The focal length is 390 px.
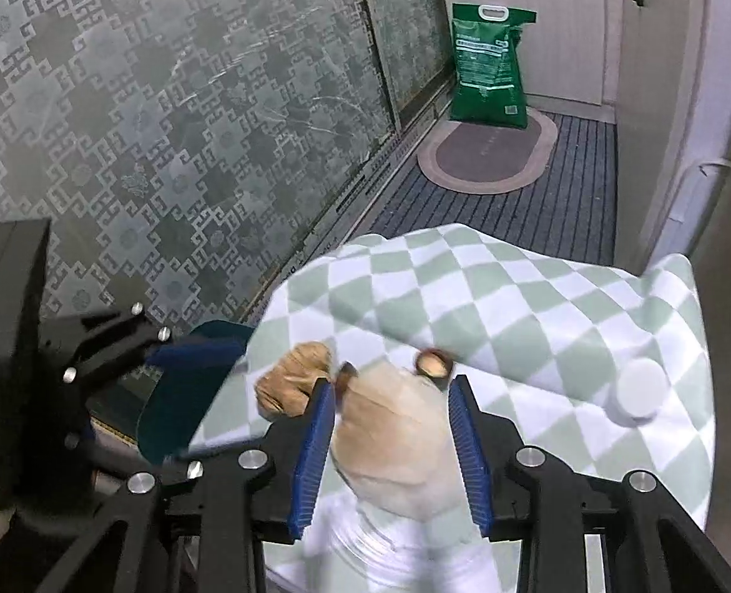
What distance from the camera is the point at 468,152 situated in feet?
3.505

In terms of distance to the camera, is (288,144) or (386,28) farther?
(386,28)

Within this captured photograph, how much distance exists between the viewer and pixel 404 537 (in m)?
0.156

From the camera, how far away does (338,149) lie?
81.4 cm

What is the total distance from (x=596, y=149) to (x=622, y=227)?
509mm

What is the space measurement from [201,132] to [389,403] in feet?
1.690

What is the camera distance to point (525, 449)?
0.254 feet

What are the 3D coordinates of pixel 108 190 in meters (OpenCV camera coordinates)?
(-0.339, -0.135, 0.405)

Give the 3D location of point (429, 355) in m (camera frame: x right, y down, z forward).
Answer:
(0.034, 0.032, 0.202)

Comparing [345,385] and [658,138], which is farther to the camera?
[658,138]

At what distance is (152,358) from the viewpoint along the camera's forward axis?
188 mm

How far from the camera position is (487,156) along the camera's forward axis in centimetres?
104.0

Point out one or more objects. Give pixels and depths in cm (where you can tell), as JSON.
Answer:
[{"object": "teal bin", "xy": [186, 396], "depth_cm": 50.9}, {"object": "green sack", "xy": [486, 66], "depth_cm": 101.1}, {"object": "frosted patterned glass door", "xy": [143, 85]}, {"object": "white round lid", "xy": [639, 390], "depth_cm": 14.9}, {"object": "tan wad", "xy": [293, 384], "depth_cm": 20.5}, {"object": "oval mat", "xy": [486, 153], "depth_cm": 104.9}]

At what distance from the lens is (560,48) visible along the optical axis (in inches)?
36.25

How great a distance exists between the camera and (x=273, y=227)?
70.6 centimetres

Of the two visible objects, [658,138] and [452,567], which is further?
[658,138]

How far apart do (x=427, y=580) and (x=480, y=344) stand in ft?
0.413

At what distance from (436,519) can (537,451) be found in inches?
4.26
